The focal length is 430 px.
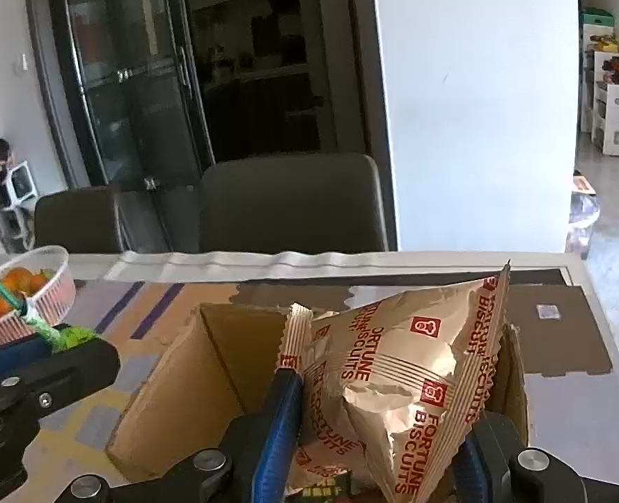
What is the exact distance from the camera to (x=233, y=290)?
0.627 meters

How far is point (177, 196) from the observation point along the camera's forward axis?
187.5 cm

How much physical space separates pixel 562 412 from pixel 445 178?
107.2 centimetres

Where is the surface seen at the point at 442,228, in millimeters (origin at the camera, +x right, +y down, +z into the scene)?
(448, -78, 1403)

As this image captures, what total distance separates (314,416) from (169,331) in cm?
51.0

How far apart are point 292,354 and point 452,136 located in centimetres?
125.6

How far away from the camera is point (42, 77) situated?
1.602 metres

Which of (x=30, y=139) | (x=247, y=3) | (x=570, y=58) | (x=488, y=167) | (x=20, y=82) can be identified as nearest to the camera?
(x=570, y=58)

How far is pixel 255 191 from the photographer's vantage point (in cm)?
80.4

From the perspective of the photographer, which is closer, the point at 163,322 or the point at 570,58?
the point at 163,322

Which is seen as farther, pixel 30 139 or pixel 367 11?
pixel 30 139

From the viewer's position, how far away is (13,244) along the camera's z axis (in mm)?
1953

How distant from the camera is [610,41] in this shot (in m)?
2.634

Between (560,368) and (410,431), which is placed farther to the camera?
(560,368)

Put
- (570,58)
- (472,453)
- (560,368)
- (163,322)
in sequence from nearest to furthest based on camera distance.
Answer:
(472,453)
(560,368)
(163,322)
(570,58)

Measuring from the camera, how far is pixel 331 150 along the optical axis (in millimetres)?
1679

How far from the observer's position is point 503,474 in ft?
0.220

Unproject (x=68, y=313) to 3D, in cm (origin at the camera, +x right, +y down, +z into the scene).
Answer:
(-42.1, 10.2, 65.5)

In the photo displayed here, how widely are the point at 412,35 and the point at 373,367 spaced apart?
1.244m

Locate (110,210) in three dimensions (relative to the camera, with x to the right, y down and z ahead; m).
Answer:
(-0.436, -0.089, 0.862)

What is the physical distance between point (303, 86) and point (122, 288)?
2.864 m

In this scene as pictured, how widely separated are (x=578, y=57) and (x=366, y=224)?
88.3 cm

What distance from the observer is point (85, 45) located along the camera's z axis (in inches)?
62.91
